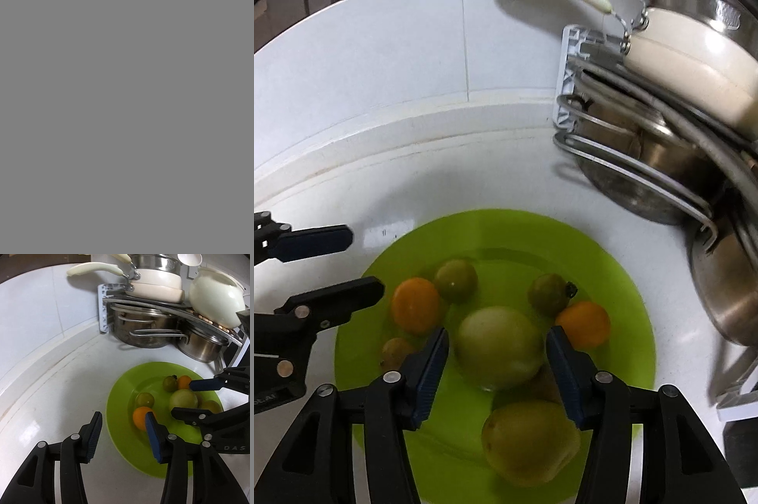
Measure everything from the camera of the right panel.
Query: Quick check: width of the large pale green fruit at (499, 347), in meters?
Result: 0.042
Query: Estimate the distance that separates the lime green plate at (630, 310) and the large pale green fruit at (499, 347). Measure in meters.
Result: 0.104
Query: Compare the depth of the lime green plate at (630, 310) and the large pale green fruit at (499, 347); which is closer to the camera?
Result: large pale green fruit
